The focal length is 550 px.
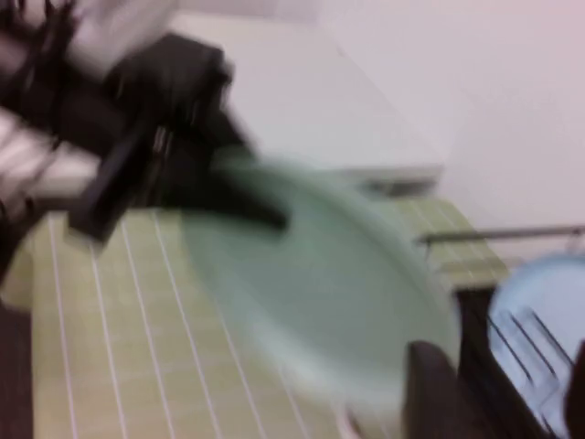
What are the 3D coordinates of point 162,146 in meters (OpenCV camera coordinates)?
(-0.065, -0.043, 0.279)

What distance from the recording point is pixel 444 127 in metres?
0.913

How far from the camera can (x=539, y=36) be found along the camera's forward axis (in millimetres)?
729

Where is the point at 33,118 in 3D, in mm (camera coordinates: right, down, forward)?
(-126, -56, 275)

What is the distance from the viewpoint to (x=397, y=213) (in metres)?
0.788

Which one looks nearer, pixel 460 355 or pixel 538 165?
pixel 460 355

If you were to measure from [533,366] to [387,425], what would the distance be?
0.172 m

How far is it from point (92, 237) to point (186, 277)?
0.366m

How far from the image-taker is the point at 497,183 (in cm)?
83.3

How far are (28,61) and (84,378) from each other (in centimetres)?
33.3

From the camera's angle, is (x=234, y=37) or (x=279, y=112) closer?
(x=279, y=112)

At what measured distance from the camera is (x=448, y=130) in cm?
90.7

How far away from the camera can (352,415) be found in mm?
536

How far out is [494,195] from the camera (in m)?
0.842

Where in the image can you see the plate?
(320, 283)

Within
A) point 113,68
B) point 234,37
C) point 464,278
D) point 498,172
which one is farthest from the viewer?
point 234,37

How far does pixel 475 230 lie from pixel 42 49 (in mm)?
669

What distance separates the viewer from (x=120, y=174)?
0.869ft
